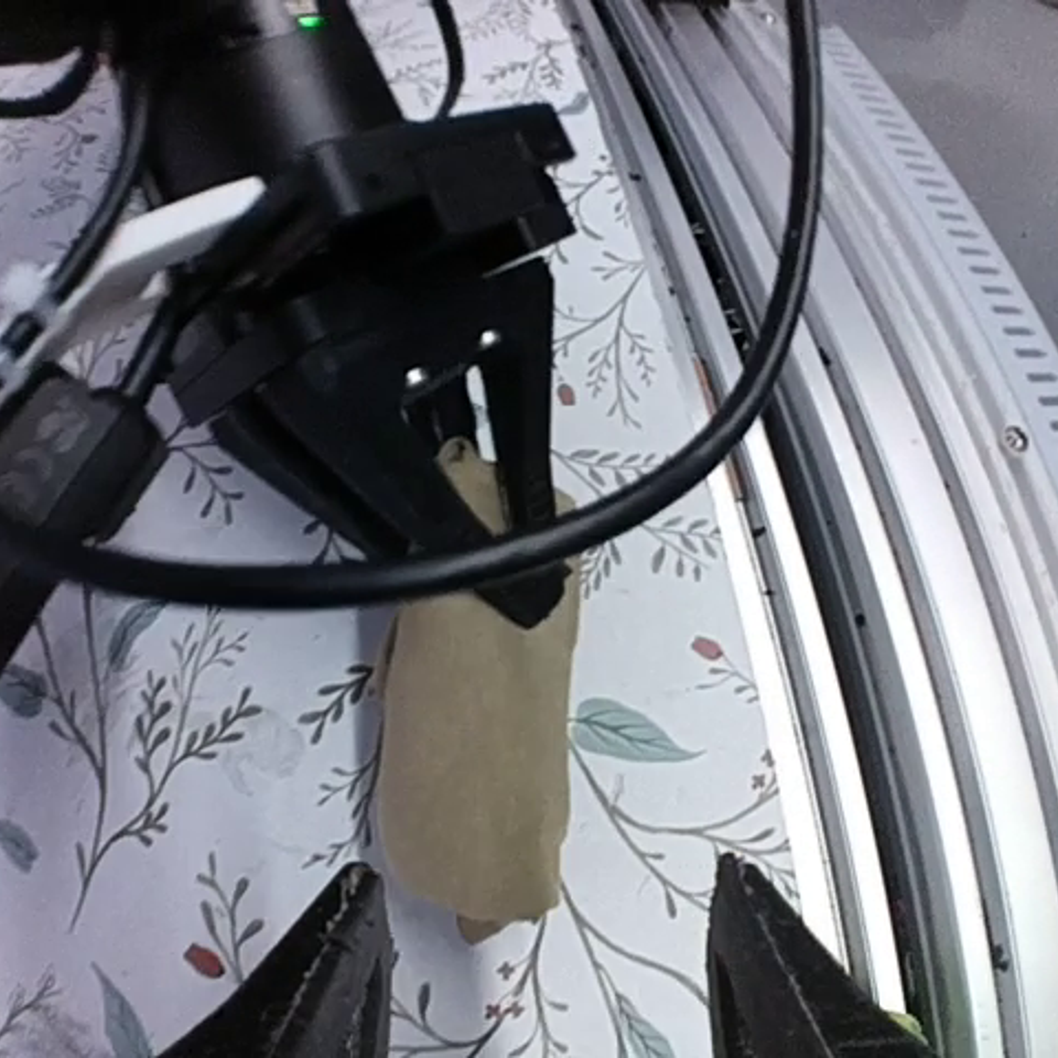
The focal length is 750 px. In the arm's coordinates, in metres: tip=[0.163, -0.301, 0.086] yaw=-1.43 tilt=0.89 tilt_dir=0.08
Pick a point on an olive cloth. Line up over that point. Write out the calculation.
Olive cloth: at (472, 781)
Going straight down, the gripper lands at: (532, 881)
Offset right in the picture: about -0.012 m
Offset up in the picture: about 0.021 m
Picture right, in the arm's axes = (cos(yaw), sin(yaw)) = (cos(-1.43), sin(-1.43)) = (0.140, -0.990)
Picture up, in the arm's axes = (-sin(yaw), cos(yaw)) = (0.990, 0.140)
Move = offset right * picture right + offset up * picture up = -0.012 * (0.140, -0.990) + 0.021 * (0.990, 0.140) = (0.019, 0.015) m
Target = tip + move = (0.163, -0.301) + (0.019, 0.015) = (0.182, -0.286) m
Length of the move = sqrt(0.019^2 + 0.015^2) = 0.024 m
Lined up before moving (within 0.02 m)? 0.024 >= 0.02, so no
